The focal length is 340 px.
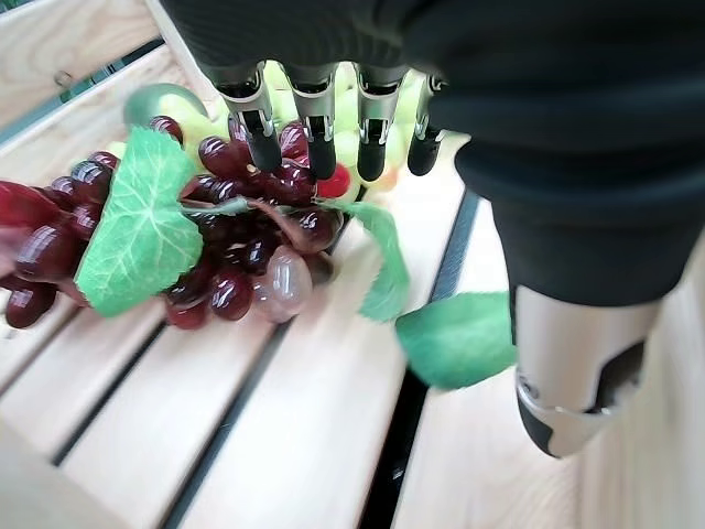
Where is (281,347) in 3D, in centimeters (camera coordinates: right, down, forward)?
(-3.7, 3.0, 16.2)

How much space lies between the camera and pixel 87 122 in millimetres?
302

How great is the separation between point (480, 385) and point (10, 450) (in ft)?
0.67

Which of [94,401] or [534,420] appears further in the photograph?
[94,401]

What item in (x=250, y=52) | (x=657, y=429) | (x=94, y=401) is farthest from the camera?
(x=94, y=401)

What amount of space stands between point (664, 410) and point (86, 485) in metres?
0.22

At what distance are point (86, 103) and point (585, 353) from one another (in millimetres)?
404

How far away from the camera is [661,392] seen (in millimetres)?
122

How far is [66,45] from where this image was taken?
284 mm

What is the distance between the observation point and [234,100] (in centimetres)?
12.4

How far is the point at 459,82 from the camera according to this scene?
52 mm

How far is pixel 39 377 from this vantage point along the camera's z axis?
0.561ft

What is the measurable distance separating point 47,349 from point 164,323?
6.4 centimetres

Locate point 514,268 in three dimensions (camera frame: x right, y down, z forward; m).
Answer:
(0.028, -0.003, 0.064)

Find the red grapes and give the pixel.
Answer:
(220, 259)

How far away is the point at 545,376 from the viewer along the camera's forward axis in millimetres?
71

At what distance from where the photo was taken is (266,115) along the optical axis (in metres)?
0.14

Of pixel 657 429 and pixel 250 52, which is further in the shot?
pixel 657 429

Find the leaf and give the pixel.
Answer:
[137,231]
